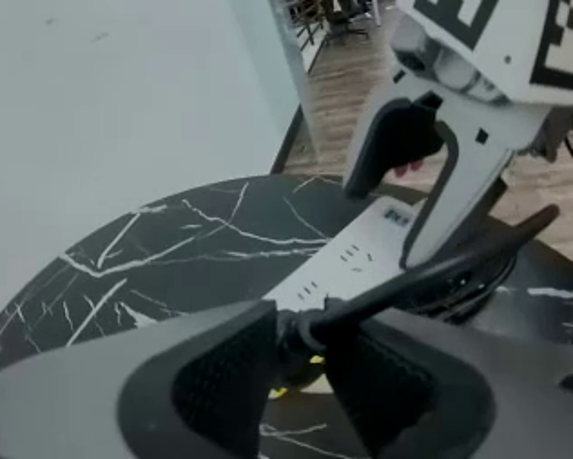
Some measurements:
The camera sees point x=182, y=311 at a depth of 25 cm.
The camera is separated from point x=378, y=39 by 264 cm.
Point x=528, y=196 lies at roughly 93 cm from the camera.
